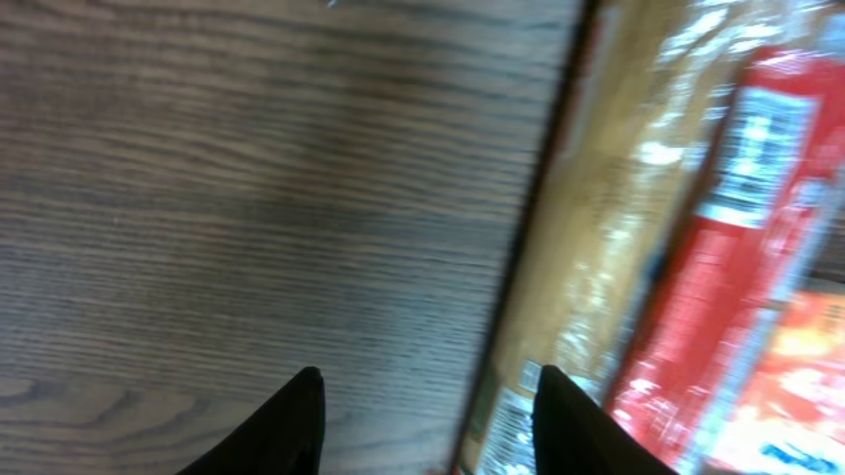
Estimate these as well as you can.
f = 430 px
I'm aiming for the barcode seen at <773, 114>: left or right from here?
right
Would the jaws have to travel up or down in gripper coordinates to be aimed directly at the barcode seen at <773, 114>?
up
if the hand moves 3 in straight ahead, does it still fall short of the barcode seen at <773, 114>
no
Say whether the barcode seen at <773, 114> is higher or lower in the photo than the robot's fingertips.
higher
